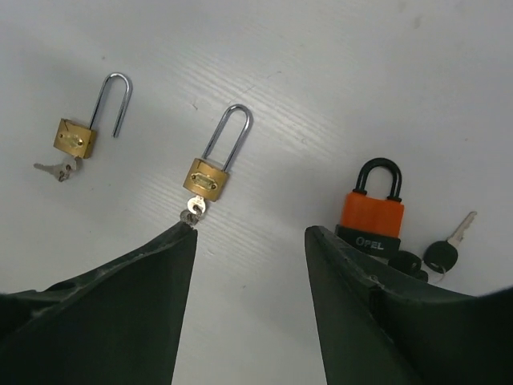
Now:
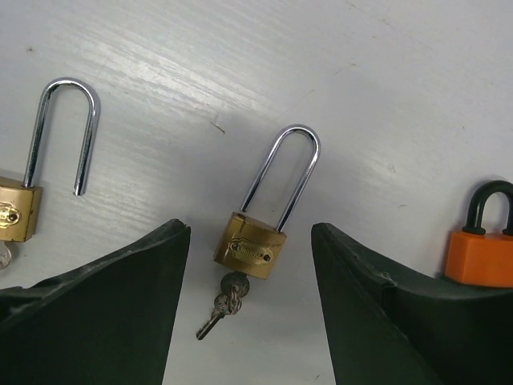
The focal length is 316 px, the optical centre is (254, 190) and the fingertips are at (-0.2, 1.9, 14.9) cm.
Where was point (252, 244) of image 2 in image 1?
[206, 177]
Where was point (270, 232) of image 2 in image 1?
[218, 171]
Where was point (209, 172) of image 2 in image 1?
[186, 132]
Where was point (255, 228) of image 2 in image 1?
[206, 166]
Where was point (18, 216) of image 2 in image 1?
[82, 144]
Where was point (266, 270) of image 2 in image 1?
[213, 195]
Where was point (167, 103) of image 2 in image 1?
[168, 89]
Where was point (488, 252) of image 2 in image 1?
[368, 207]
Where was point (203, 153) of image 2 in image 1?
[184, 120]
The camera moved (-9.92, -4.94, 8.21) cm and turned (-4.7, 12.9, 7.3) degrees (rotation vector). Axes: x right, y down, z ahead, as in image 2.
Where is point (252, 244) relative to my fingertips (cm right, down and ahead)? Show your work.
In image 1: (206, 177)
Lens distortion: small
Without the rotation = (206, 177) rotated by (4.7, -12.9, -7.3) degrees = (126, 161)
Shift in x = 126 - 252 = -126 px
Pixels from centre = 126 - 254 = -128 px
Depth = (focal length * move right - pixels from centre * move ahead) / shift = (316 * (-9.92) - (-128) * 8.21) / (-126) = (-3134.72 - (-1050.88)) / (-126) = -2083.84 / (-126) = 16.5 cm
Right of the camera = (x - centre x) * depth / focal length = (252 - 254) * 16.5 / 316 = -0.1 cm
Down from the camera = (y - centre y) * depth / focal length = (244 - 190) * 16.5 / 316 = 2.8 cm
Offset = (right, down, depth) - fingertips = (-0.1, 2.8, 16.5) - (-0.2, 1.9, 14.9) = (0.1, 0.9, 1.6) cm
Is that point where the fingertips would close? no
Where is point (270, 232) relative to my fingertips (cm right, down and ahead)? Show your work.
In image 1: (218, 171)
Lens distortion: small
Without the rotation = (218, 171) rotated by (4.7, -12.9, -7.3) degrees = (138, 153)
Shift in x = 138 - 270 = -132 px
Pixels from centre = 138 - 254 = -116 px
Depth = (focal length * move right - pixels from centre * move ahead) / shift = (316 * (-9.92) - (-116) * 8.21) / (-132) = (-3134.72 - (-952.36)) / (-132) = -2182.36 / (-132) = 16.5 cm
Right of the camera = (x - centre x) * depth / focal length = (270 - 254) * 16.5 / 316 = 0.8 cm
Down from the camera = (y - centre y) * depth / focal length = (232 - 190) * 16.5 / 316 = 2.2 cm
Offset = (right, down, depth) - fingertips = (0.8, 2.2, 16.5) - (-0.2, 1.9, 14.9) = (1.0, 0.3, 1.6) cm
Is that point where the fingertips would close? maybe
